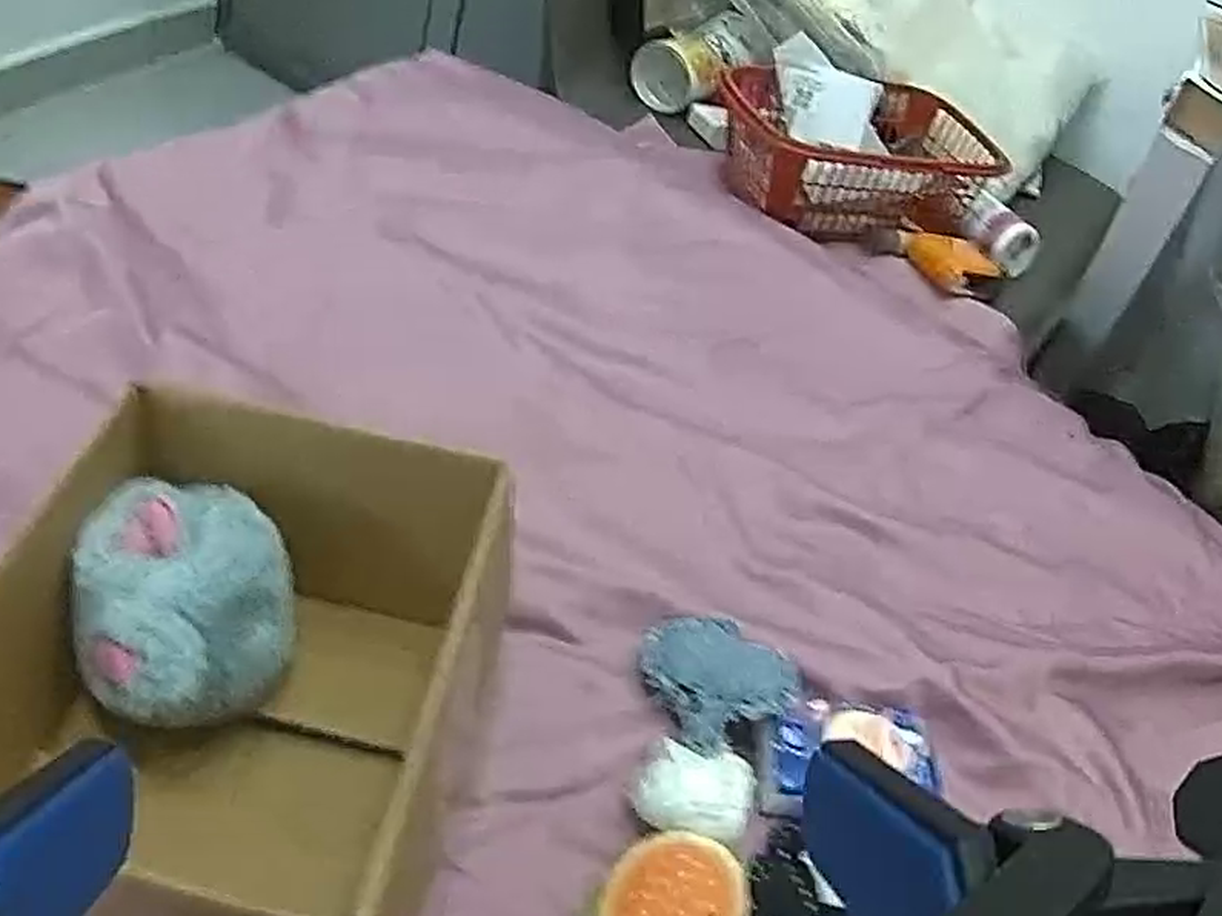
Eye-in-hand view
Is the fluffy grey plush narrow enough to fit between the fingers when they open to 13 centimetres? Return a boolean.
true
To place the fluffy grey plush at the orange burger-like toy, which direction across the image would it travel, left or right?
right
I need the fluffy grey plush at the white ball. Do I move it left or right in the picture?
right
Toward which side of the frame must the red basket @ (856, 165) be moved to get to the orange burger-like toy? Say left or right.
left
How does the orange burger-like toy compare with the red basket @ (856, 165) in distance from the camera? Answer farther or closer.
closer
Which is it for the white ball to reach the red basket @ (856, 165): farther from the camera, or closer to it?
farther
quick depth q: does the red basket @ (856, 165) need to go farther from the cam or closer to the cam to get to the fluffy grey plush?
closer
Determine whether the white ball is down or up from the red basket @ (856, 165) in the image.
down
